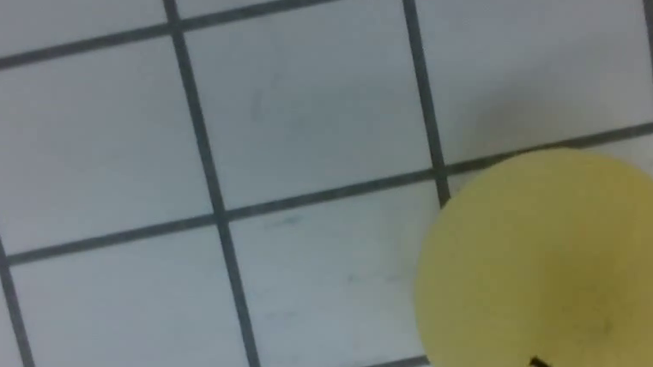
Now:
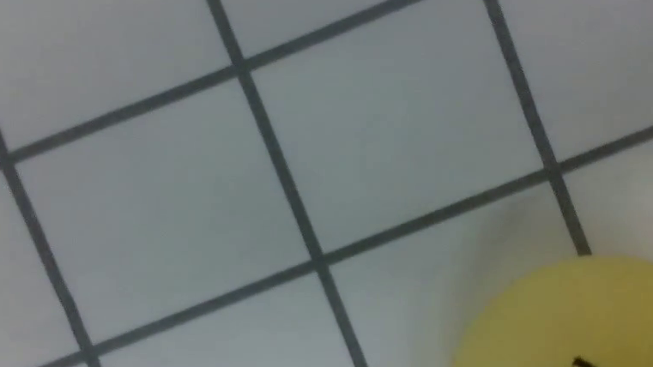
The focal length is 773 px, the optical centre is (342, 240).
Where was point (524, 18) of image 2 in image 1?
out of view
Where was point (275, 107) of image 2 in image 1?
out of view
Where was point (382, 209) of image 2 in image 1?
out of view
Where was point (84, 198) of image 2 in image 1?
out of view
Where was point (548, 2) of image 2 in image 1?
out of view
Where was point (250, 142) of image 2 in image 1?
out of view
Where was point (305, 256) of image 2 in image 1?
out of view
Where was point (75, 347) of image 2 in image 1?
out of view
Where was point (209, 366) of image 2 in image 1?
out of view
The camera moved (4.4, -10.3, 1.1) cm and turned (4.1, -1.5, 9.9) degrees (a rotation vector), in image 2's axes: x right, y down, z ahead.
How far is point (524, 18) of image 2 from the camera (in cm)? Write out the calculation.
Same point in image 1: out of view, so can't triangulate
Estimated depth ≈ 14.5 cm
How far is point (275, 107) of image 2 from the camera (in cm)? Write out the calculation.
Same point in image 1: out of view, so can't triangulate
Estimated depth ≈ 14.7 cm
